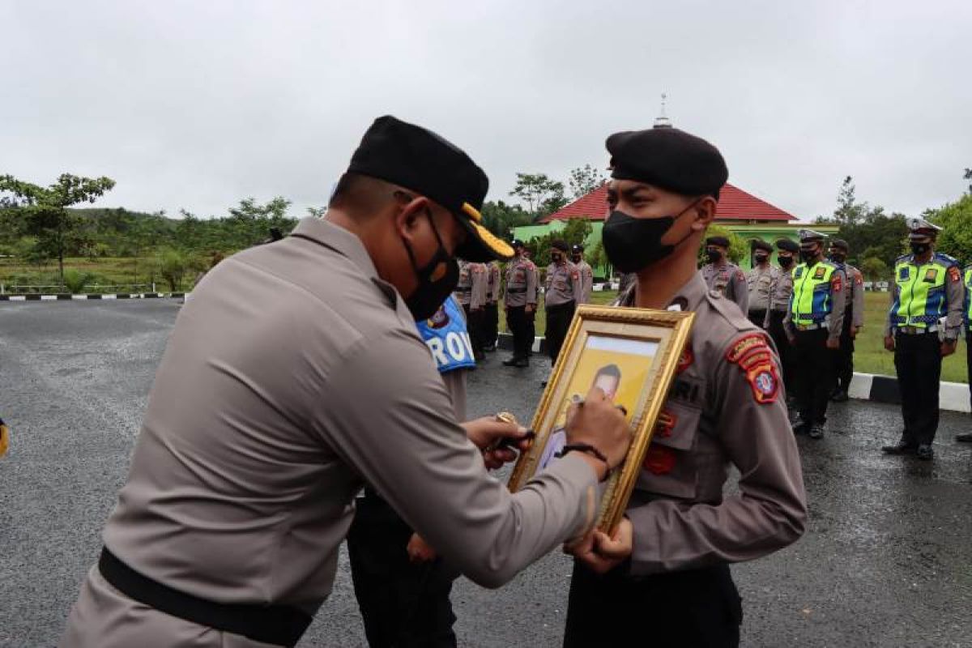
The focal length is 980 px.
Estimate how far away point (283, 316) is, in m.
1.54
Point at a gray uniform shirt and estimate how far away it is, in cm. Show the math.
Location: (313, 436)
Edge pixels: (150, 398), (593, 506)
Span in the image = √((593 - 150)² + (506 - 398)²) = 456 px
True span ≈ 72.3 cm
Depth = focal length · true span / span in the image = 980 · 72.3 / 456 = 155.4 cm
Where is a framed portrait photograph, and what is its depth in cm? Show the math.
Location: (621, 377)
Edge pixels: (514, 492), (648, 309)
Span in the image = √((648 - 514)² + (492 - 309)²) = 227 px
True span ≈ 42.4 cm
Depth = focal length · true span / span in the image = 980 · 42.4 / 227 = 183.0 cm
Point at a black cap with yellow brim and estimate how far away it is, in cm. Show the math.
Location: (432, 176)
Edge pixels: (371, 125), (511, 249)
Span in the image = √((511 - 371)² + (249 - 125)²) = 187 px
True span ≈ 33.4 cm
Depth = focal length · true span / span in the image = 980 · 33.4 / 187 = 175.0 cm
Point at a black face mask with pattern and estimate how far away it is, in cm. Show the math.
Location: (432, 279)
Edge pixels: (424, 319), (431, 212)
Span in the image = √((431 - 424)² + (319 - 212)²) = 107 px
True span ≈ 20.3 cm
Depth = focal length · true span / span in the image = 980 · 20.3 / 107 = 185.9 cm
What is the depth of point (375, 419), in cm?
150.0
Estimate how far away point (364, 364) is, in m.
1.50
